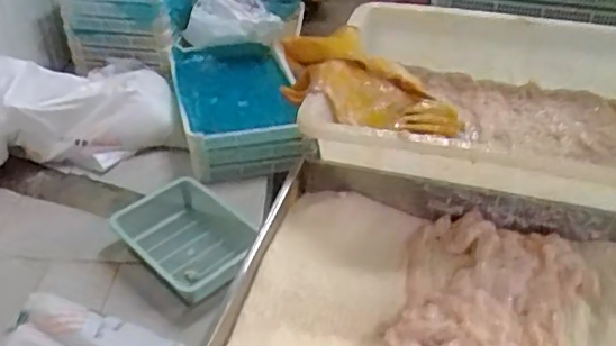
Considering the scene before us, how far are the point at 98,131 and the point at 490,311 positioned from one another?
5.481 ft

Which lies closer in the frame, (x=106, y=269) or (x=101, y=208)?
(x=106, y=269)

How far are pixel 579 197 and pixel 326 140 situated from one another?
0.930 ft

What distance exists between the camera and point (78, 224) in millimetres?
1862

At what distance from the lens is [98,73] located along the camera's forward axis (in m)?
2.296

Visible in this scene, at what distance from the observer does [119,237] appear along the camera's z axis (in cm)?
177.1

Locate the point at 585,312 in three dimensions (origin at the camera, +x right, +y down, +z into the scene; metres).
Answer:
(0.283, 0.143, 0.671)

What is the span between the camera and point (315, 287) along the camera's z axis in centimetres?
66.4

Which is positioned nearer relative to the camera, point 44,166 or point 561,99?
point 561,99

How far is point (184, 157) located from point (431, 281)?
147.3 centimetres

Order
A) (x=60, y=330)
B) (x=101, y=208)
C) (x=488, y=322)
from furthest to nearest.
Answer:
(x=101, y=208)
(x=60, y=330)
(x=488, y=322)

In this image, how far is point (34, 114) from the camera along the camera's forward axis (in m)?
1.990

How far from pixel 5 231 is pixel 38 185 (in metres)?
0.193

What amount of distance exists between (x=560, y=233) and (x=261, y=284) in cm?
33.9

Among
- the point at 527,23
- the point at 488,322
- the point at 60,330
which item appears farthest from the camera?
the point at 60,330

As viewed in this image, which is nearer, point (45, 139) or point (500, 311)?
point (500, 311)

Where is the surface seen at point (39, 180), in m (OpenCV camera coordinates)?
(-0.824, 0.022, 2.020)

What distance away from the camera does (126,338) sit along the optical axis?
1151 mm

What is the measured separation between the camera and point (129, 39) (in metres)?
2.354

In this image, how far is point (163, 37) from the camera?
2.384 meters

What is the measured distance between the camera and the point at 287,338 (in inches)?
24.95

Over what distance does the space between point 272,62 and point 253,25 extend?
156 millimetres

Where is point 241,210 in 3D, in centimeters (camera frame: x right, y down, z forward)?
(-18.6, 10.5, 183.0)
